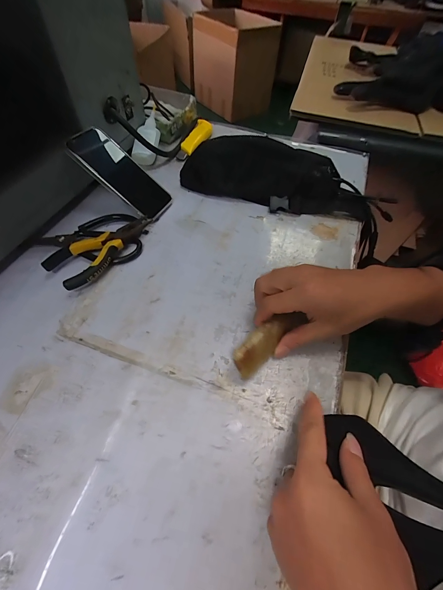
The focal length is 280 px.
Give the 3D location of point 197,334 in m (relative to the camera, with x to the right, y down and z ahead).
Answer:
(-0.029, 0.049, 0.340)

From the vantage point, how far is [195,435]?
27.7cm

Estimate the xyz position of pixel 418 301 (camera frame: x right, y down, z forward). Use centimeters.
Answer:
(21.5, 0.7, 30.0)

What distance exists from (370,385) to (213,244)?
1.139 ft

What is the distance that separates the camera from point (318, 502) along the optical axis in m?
0.18

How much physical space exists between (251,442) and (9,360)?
0.28 metres

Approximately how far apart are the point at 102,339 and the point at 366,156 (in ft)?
2.15

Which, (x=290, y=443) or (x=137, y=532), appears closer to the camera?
(x=137, y=532)

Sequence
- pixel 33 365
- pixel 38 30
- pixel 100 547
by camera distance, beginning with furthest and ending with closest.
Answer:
1. pixel 38 30
2. pixel 33 365
3. pixel 100 547

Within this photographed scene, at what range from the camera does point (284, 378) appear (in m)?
0.31

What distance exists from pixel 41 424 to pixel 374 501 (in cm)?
30.4

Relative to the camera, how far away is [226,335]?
0.34m

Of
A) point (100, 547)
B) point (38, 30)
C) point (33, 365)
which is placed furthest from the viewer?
point (38, 30)

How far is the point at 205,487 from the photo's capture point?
254 millimetres

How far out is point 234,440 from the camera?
0.907ft

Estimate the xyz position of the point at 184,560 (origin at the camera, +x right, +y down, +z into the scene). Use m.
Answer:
(-0.030, 0.216, 0.224)

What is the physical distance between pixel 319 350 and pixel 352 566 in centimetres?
20.1

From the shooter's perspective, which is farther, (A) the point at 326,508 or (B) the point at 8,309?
(B) the point at 8,309

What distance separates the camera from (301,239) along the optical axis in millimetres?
442

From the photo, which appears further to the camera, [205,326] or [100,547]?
[205,326]

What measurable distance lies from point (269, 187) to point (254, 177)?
33mm

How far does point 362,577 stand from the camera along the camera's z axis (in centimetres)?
15.8

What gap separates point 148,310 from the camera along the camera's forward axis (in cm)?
35.8
